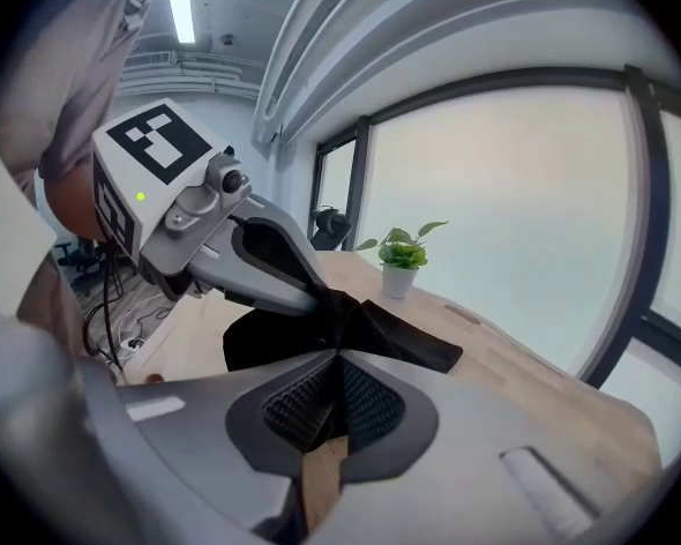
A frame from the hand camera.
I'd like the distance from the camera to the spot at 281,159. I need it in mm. Approximately 2255 mm
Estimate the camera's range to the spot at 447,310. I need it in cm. Approximately 46.3 cm
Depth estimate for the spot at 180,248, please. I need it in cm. Approximately 8.1 cm
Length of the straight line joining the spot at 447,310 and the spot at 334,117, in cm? Approximately 164.0 cm
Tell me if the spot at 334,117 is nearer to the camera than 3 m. Yes
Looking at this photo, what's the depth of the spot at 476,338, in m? Approximately 0.338 m
